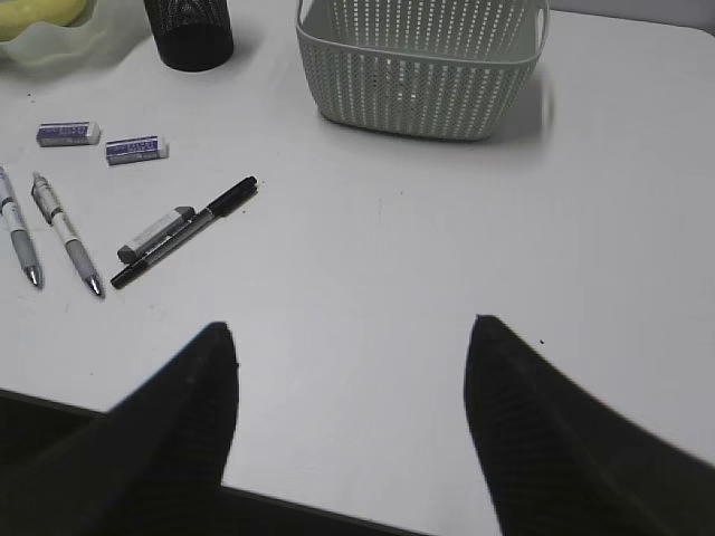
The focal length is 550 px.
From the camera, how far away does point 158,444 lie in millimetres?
75

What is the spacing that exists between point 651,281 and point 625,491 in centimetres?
38.2

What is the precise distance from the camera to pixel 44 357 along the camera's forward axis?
0.36 metres

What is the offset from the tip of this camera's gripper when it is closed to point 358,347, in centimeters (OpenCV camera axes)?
(0.0, 4.1, 24.1)

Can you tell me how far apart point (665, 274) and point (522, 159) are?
146mm

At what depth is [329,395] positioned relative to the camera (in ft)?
1.12

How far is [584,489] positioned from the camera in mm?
67

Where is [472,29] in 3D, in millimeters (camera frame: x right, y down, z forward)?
(109, -213, 538)

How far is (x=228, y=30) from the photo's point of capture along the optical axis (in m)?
0.55

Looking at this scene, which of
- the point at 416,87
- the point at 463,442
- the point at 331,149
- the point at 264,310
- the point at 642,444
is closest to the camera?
the point at 642,444

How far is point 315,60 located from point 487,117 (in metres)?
0.15

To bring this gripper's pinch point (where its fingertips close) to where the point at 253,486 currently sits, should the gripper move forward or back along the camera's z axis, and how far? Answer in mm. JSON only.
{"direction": "forward", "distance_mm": 189}

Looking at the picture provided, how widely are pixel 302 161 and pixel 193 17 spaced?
179mm

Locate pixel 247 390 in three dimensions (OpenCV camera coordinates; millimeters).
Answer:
(-70, 89, 344)

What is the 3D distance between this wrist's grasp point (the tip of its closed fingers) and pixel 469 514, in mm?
227

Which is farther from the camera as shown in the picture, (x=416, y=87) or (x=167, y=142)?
(x=167, y=142)

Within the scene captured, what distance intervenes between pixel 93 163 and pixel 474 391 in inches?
17.36

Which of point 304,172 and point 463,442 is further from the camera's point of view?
point 304,172

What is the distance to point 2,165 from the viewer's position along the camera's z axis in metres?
0.46

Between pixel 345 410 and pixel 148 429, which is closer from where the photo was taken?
pixel 148 429

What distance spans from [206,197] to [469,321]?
0.752 ft

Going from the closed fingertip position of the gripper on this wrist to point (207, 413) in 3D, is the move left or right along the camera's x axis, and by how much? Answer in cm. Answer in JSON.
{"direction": "left", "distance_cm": 2.6}

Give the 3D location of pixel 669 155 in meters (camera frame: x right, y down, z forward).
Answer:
(0.269, -0.080, 0.481)

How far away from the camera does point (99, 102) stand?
20.24 inches

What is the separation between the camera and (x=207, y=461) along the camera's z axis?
0.10 metres

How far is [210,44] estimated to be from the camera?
1.761 ft

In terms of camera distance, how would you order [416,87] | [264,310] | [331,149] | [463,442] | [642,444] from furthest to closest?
1. [331,149]
2. [416,87]
3. [264,310]
4. [463,442]
5. [642,444]
